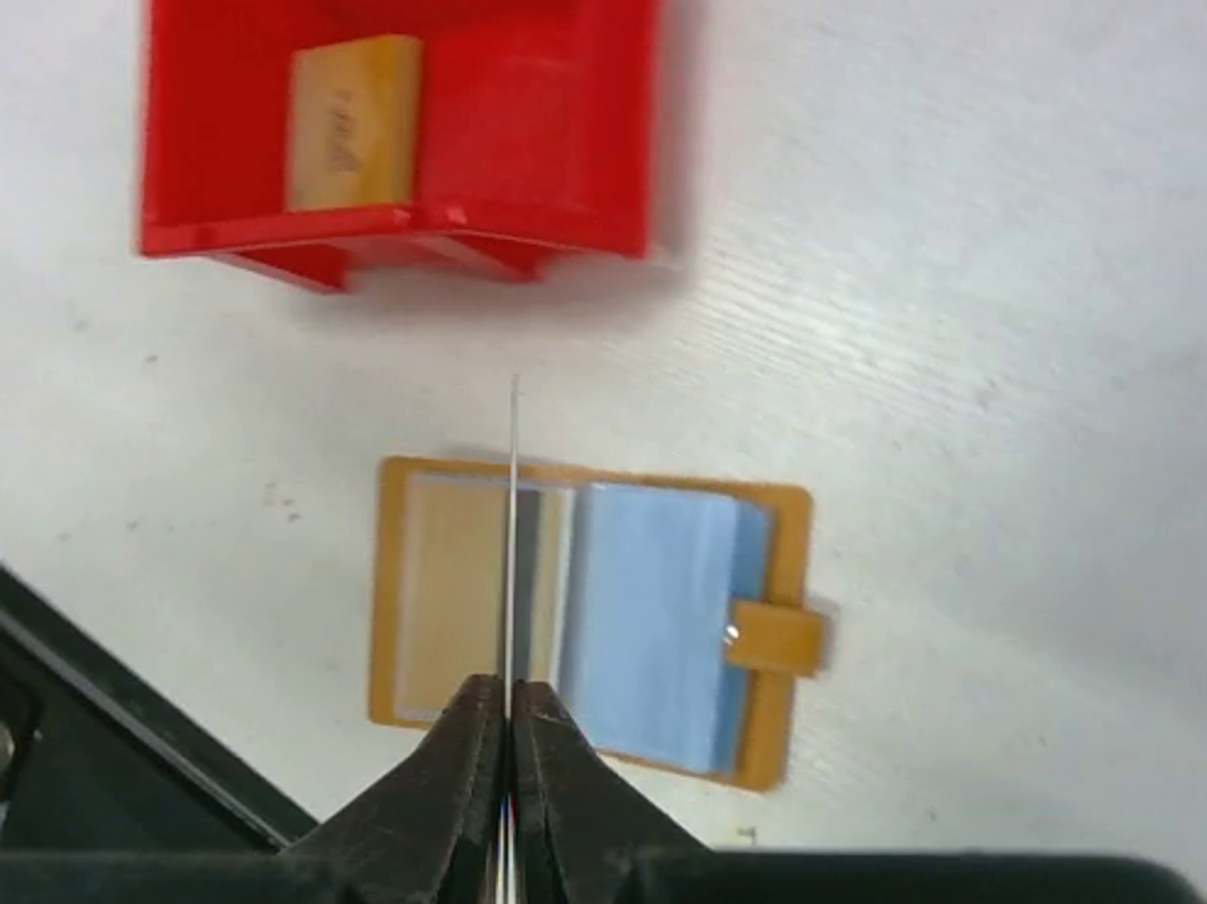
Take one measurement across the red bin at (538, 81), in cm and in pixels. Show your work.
Actual size: about 18.0 cm
Opposite edges: (145, 142), (651, 142)
Apparent size = 651 - 145 = 506 px
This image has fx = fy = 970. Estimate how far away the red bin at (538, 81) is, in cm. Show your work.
Depth = focal length * actual size / apparent size = 970 * 18.0 / 506 = 34.5 cm
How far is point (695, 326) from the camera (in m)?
0.334
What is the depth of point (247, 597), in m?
0.434
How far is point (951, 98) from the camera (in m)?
0.293
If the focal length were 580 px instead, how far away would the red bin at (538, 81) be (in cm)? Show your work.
Depth = focal length * actual size / apparent size = 580 * 18.0 / 506 = 20.6 cm
